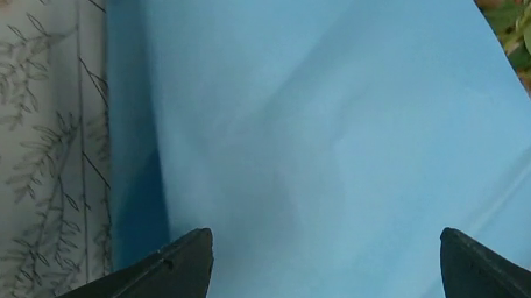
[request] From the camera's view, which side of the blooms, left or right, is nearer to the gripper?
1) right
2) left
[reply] 2
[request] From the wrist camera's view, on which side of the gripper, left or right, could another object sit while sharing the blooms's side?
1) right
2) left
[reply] 1
